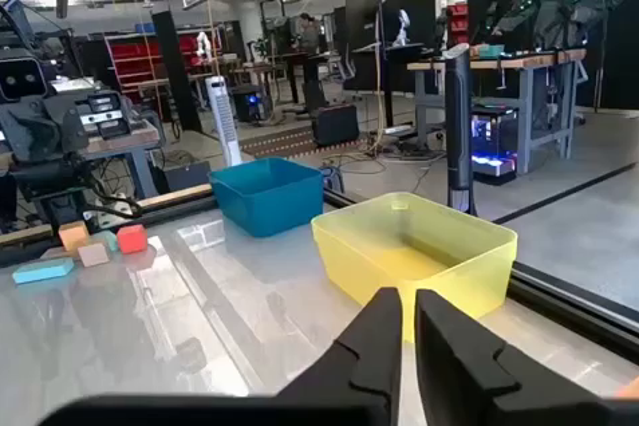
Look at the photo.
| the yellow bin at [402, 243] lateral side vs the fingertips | right |
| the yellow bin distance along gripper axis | 40cm |
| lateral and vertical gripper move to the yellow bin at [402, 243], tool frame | 4cm right and 13cm down |
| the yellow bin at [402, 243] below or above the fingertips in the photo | above |
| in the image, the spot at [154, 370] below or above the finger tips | below |
